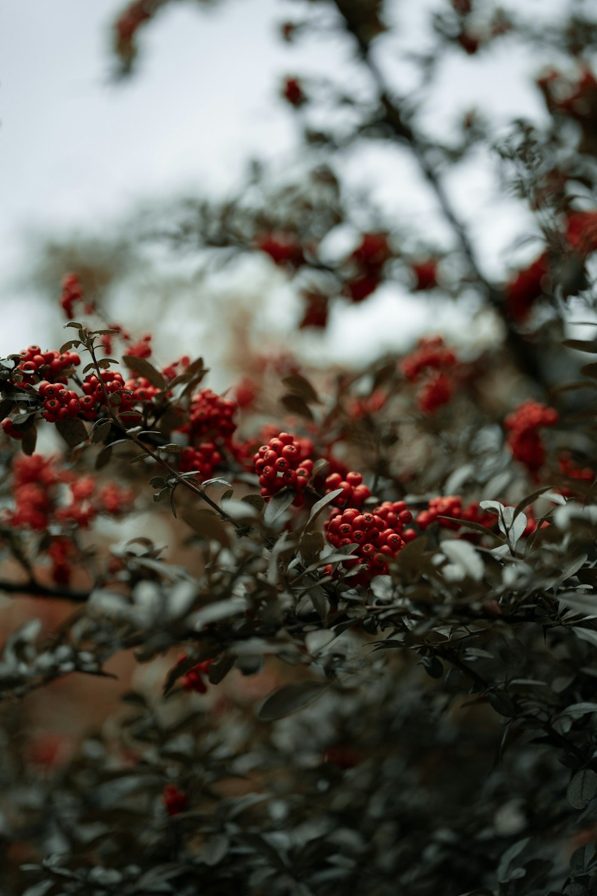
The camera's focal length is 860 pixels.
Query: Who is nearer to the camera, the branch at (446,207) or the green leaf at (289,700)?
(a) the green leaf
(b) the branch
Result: a
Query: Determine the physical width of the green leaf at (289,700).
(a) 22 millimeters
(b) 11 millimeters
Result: b
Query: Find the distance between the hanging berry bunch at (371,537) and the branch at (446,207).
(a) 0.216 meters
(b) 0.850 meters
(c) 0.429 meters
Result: c
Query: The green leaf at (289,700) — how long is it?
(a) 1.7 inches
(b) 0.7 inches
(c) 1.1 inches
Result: c
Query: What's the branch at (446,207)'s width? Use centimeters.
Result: 0.8 centimeters
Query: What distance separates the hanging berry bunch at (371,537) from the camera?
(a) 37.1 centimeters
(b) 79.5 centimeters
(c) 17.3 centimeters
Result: a
